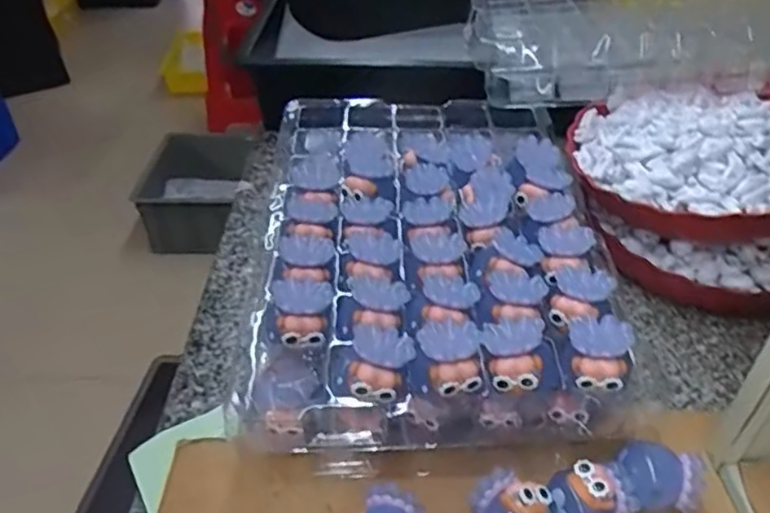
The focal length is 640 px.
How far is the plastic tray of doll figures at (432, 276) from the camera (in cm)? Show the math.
Edges: (243, 340), (635, 340)
Actual size ~ 31.8 cm
Apparent size = 635 - 243 = 392 px
Distance from the camera = focal length * actual size / apparent size = 640 * 31.8 / 392 = 51.9 cm
